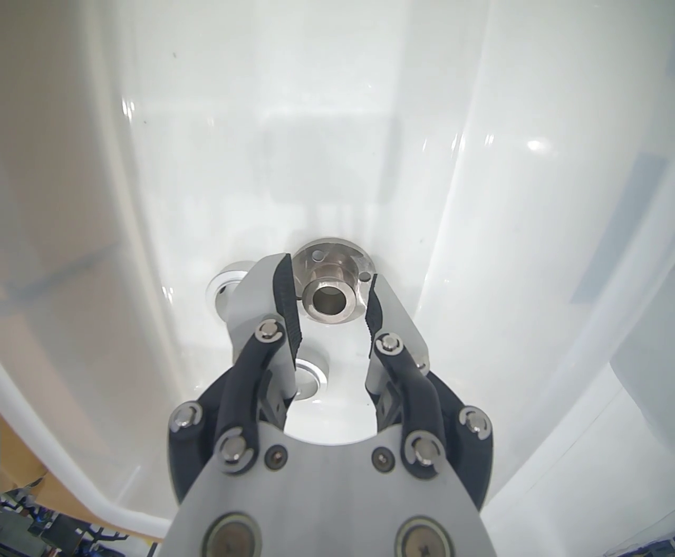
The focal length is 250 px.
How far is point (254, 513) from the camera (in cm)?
5.0
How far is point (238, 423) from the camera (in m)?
0.065
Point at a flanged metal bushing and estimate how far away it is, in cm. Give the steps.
Pixel: (327, 297)
Endpoints: (329, 238), (341, 322)
Span in pixels = sqrt((341 - 329)**2 + (322 - 238)**2) = 85 px
Real span ~ 4.6 cm
Distance = focal length * real span / span in pixels = 250 * 4.6 / 85 = 13.5 cm
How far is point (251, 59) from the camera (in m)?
0.111
